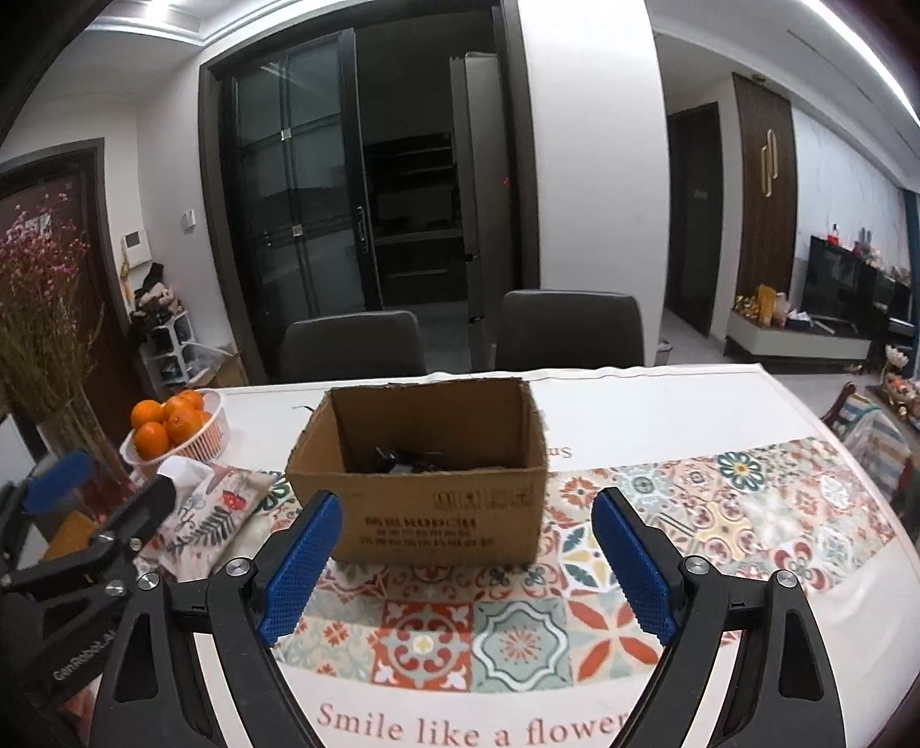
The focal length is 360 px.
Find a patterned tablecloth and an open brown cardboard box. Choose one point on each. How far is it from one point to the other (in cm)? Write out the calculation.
Patterned tablecloth: pixel (518, 639), depth ≈ 27.1 cm
Open brown cardboard box: pixel (426, 495), depth ≈ 28.0 cm
Difference across the image ≈ 16.6 cm
Depth difference = 28.0 − 27.1 = 0.9 cm
Straight-line distance = √(difference across the image² + depth difference²) = √(16.6² + 0.9²) = 16.6 cm
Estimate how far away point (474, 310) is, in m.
1.738
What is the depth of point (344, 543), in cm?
33.0
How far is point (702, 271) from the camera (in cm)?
245.6
